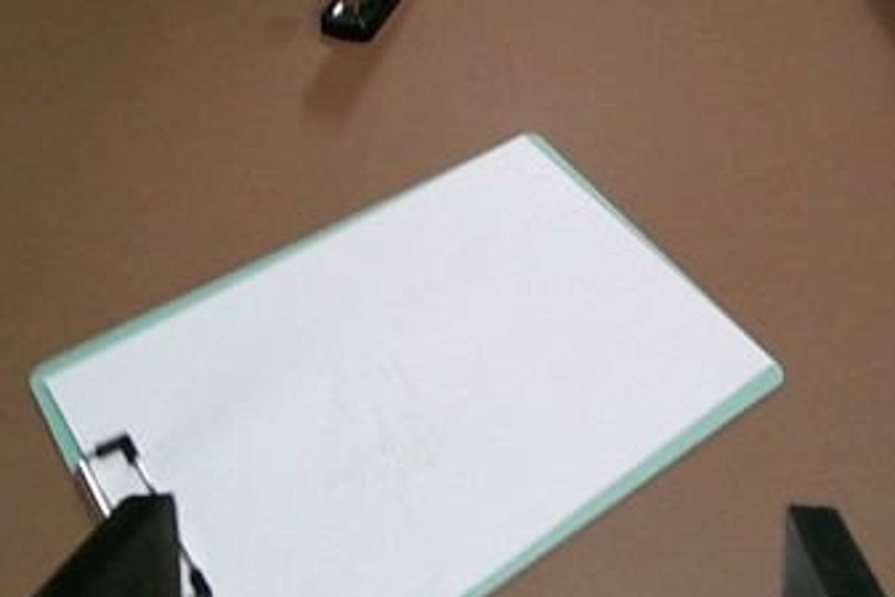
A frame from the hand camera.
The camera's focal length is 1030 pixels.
fingertip plane to the clipboard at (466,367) (inches) ... 13.6
the clipboard horizontal side vs hand ... left
